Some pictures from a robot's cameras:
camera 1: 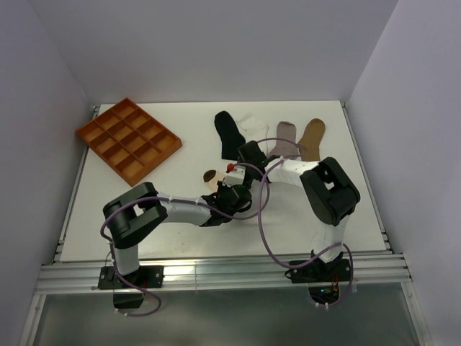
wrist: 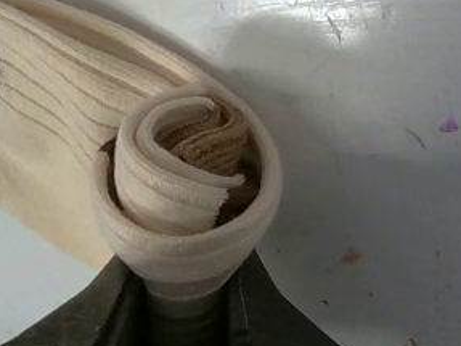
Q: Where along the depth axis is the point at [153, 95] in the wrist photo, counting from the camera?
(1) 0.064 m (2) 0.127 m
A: (2)
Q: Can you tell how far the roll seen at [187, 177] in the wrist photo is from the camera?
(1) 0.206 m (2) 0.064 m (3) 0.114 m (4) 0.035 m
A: (3)
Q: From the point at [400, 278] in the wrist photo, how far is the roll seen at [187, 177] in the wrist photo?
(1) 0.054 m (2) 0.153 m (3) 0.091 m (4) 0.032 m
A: (1)
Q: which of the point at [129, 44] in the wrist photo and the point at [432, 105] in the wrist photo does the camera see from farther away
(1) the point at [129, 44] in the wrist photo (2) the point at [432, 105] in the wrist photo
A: (1)
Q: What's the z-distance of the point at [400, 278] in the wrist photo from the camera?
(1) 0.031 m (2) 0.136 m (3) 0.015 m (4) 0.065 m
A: (2)
